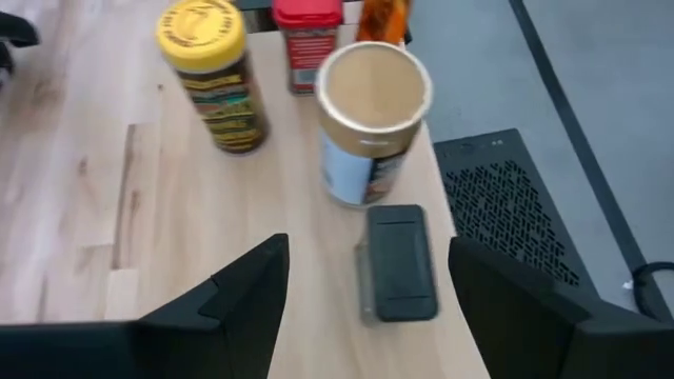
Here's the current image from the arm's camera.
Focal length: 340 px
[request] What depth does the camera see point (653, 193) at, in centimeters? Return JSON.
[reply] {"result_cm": 126.4}
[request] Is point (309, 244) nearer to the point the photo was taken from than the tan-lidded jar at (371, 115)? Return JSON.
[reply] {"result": false}
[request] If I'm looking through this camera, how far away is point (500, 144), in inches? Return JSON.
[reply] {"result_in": 26.3}
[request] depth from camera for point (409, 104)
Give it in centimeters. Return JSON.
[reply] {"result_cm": 16.9}
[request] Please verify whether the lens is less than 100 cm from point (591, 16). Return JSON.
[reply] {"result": false}
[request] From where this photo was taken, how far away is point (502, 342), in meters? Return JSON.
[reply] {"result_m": 0.078}
